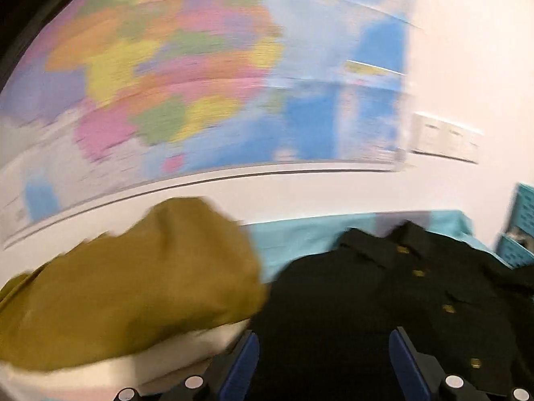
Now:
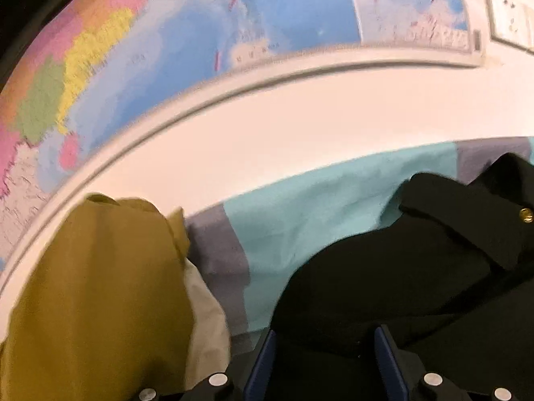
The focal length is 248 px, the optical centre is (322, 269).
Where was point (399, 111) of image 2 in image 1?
[345, 194]
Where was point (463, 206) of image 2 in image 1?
[366, 244]
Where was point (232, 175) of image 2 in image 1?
[258, 212]
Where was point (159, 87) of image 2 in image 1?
[239, 156]
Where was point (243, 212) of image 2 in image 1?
[259, 232]
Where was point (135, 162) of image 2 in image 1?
[212, 188]
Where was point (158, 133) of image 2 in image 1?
[230, 179]
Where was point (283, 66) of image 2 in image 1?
[296, 165]
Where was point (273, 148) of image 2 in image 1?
[281, 203]
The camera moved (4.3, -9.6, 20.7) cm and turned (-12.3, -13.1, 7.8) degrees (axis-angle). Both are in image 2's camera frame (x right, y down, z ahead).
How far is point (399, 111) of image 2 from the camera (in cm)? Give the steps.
Match in image 1: (345, 194)
Lens distortion: too large to triangulate
Estimated depth ≈ 19.4 cm
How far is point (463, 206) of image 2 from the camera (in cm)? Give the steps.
Match in image 1: (366, 244)
Lens distortion: too large to triangulate
Estimated depth ≈ 16.8 cm
